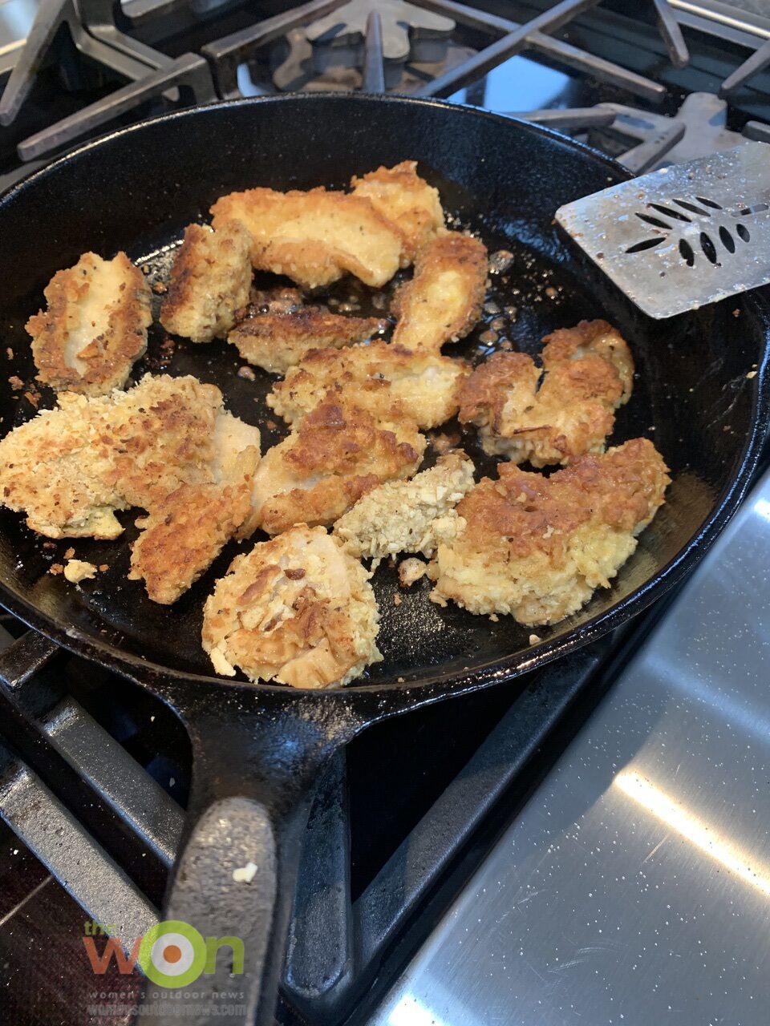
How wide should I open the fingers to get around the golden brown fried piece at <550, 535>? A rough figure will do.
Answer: About 5 centimeters
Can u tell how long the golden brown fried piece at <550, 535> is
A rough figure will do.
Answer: About 9 centimeters
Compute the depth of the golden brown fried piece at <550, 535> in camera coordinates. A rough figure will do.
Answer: About 33 centimeters
